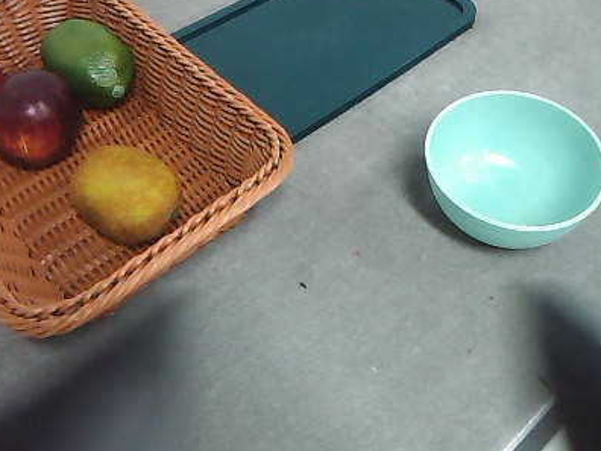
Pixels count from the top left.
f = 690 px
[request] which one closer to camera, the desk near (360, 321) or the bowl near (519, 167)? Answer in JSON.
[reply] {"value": "desk"}
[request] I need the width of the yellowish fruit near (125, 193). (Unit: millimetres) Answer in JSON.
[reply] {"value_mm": 67}
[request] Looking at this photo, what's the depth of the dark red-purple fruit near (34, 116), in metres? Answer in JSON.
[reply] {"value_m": 0.460}
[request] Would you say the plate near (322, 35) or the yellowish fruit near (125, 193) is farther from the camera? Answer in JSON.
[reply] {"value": "plate"}
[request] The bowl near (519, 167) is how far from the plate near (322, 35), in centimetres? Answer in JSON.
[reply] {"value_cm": 21.3}
